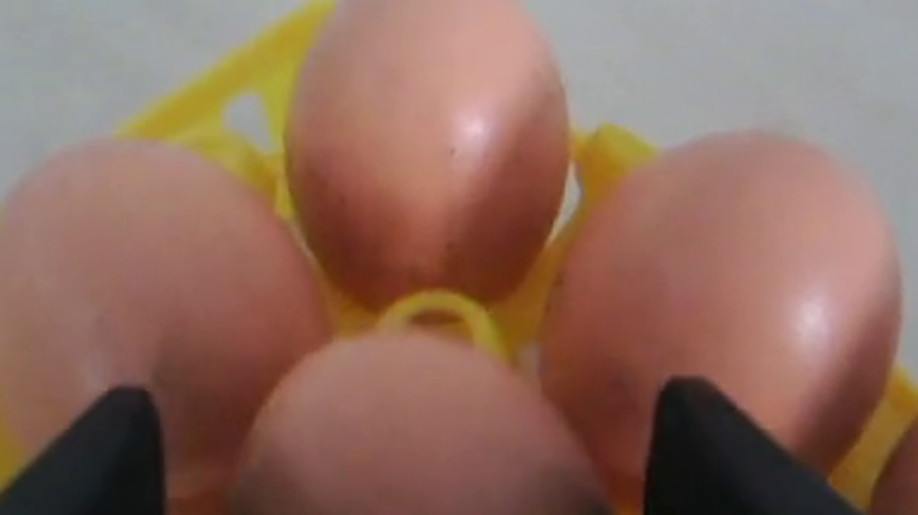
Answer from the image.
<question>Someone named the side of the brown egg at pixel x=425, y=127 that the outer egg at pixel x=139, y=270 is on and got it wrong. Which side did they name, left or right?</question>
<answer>right</answer>
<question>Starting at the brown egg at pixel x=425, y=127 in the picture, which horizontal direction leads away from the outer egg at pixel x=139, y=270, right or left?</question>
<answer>right</answer>
